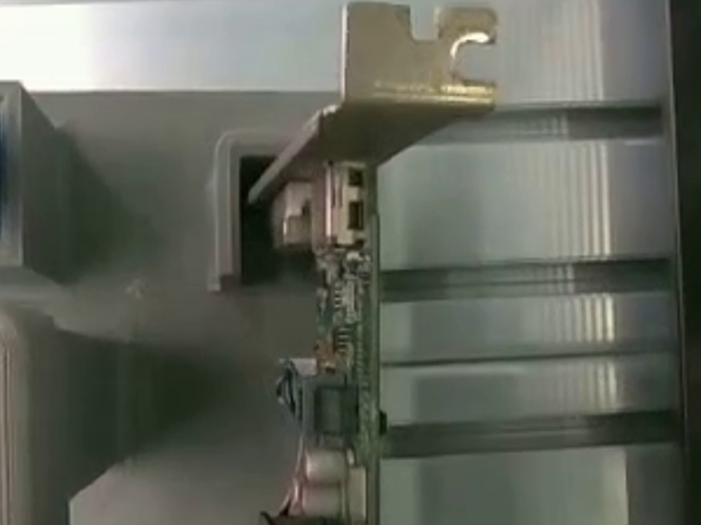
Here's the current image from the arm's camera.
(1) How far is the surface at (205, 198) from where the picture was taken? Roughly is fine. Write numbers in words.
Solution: twenty-three centimetres
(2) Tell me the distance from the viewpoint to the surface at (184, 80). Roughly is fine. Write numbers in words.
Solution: twenty-four centimetres
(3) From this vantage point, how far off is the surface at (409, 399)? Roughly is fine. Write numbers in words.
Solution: twenty-four centimetres
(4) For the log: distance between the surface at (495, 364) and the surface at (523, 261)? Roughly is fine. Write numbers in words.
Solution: three centimetres
